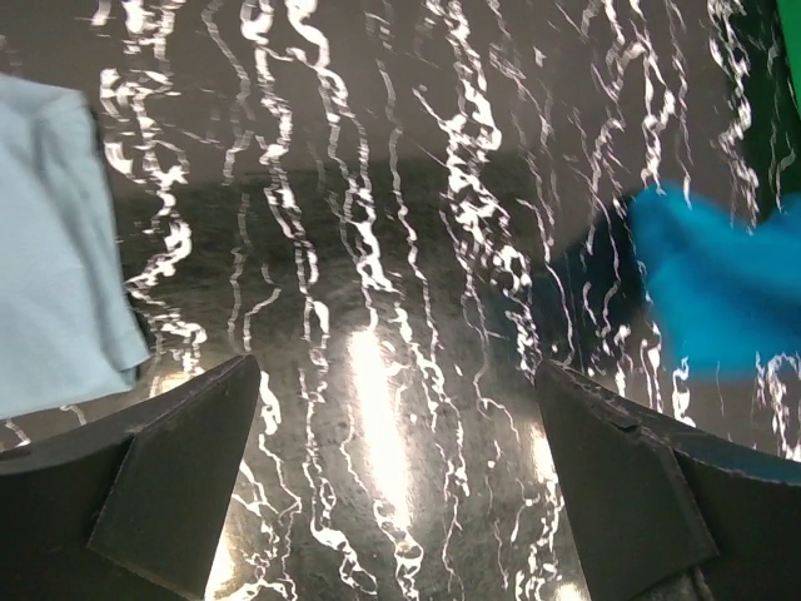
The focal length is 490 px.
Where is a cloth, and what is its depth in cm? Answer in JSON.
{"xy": [73, 347], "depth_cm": 32.0}
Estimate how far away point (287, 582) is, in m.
0.403
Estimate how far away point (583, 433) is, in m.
0.111
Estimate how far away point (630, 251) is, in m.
0.499
